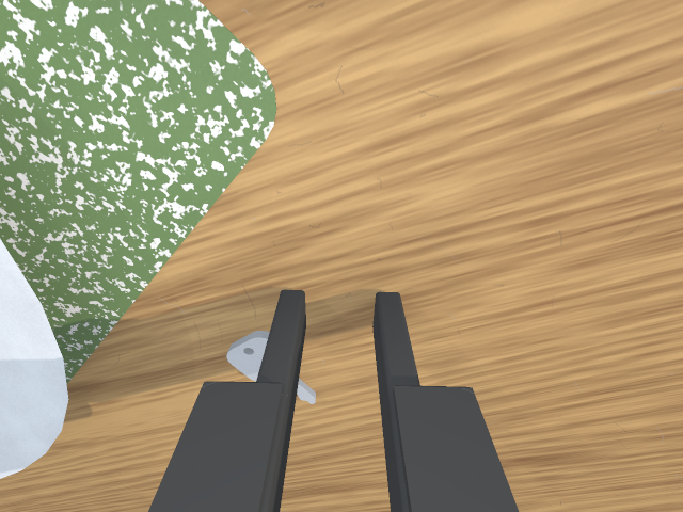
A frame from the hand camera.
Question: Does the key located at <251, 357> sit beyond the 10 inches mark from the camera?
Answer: No

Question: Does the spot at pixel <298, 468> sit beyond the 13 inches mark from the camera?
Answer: No

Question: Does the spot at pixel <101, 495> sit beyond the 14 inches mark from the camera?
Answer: No

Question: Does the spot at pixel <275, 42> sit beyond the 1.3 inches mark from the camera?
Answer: Yes

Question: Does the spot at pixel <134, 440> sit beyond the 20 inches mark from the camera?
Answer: No

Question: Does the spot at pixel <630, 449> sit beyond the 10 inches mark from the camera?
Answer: No

